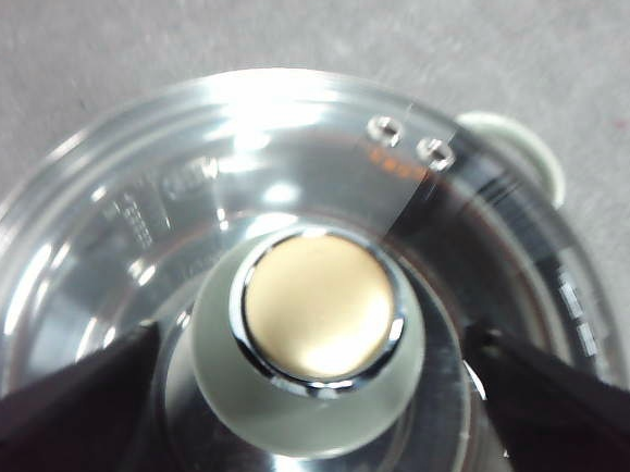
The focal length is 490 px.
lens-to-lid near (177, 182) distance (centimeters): 21.3
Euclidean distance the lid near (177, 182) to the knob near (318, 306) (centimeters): 11.3
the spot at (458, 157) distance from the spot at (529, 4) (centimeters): 33.6
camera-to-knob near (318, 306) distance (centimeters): 12.7
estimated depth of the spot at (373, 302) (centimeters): 12.8
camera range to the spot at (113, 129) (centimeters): 20.4
